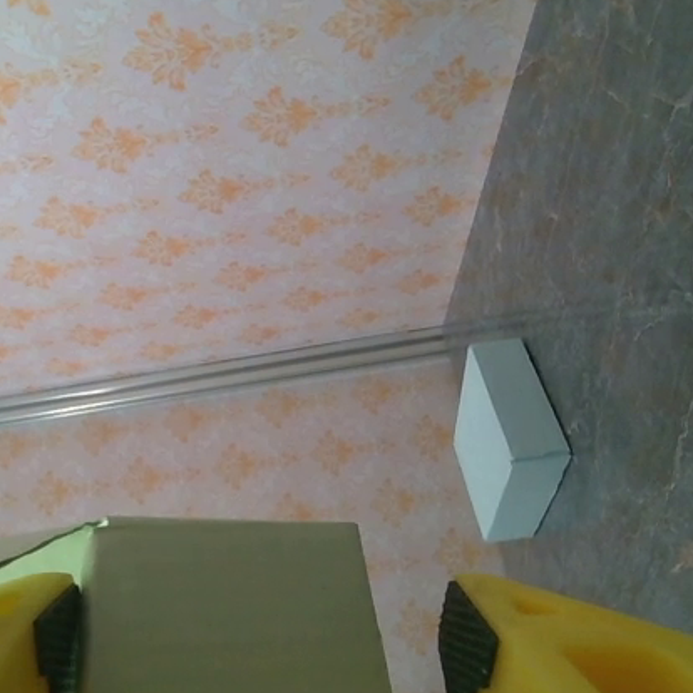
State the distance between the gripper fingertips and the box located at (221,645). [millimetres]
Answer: around 10 millimetres
